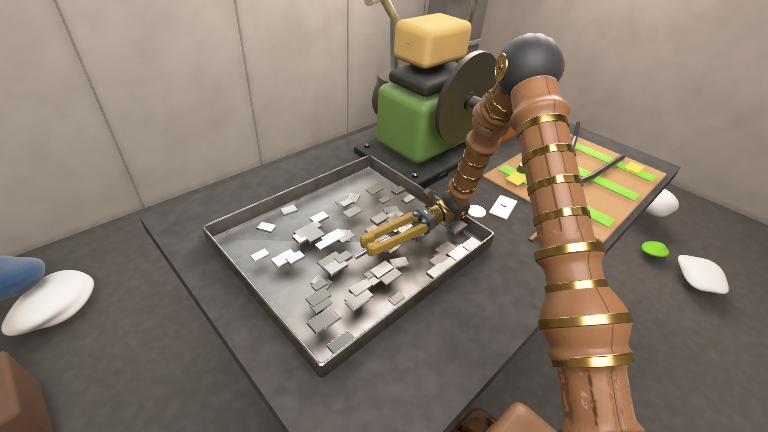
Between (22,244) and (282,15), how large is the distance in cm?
189.9

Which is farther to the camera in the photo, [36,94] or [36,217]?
[36,217]

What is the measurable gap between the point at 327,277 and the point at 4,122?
1.761 meters

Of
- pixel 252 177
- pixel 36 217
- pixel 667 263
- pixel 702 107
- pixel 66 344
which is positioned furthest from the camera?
pixel 702 107

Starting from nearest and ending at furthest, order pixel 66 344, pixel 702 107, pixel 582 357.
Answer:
pixel 582 357, pixel 66 344, pixel 702 107

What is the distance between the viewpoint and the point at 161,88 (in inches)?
83.13

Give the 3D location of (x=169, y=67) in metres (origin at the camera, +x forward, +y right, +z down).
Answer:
(2.086, -1.151, -0.797)

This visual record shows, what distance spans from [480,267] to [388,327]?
363 mm

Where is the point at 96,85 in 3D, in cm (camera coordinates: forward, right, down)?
(190.4, -140.8, -63.9)

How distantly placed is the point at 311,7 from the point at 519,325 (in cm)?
231.6

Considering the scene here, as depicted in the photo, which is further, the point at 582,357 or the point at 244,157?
the point at 244,157

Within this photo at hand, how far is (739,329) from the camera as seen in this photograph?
196.6cm

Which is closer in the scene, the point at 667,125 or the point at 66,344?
the point at 66,344

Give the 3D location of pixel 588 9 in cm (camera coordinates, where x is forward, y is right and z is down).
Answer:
(291.0, 153.0, -154.5)

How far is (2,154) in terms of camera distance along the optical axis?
1791 millimetres

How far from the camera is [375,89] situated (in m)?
1.631

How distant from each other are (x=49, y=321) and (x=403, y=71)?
5.815ft

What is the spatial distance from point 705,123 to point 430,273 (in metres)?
2.730

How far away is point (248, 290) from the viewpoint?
1051mm

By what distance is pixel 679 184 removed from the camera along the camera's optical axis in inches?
115.80

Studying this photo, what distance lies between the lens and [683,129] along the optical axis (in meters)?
2.783

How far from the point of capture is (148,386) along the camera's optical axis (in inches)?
61.53

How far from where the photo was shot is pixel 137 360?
1643 mm
